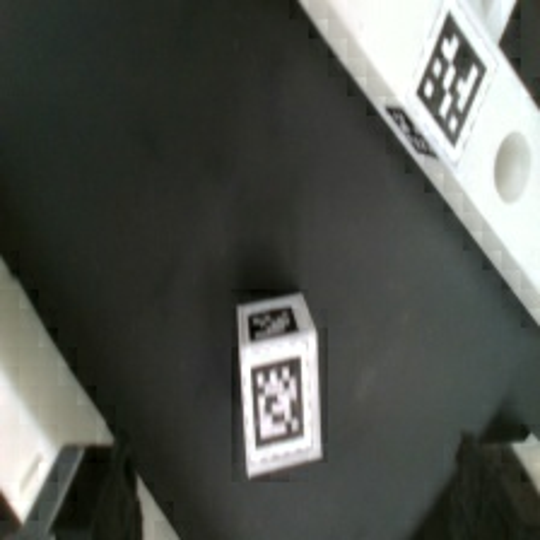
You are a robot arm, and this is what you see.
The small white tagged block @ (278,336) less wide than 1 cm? no
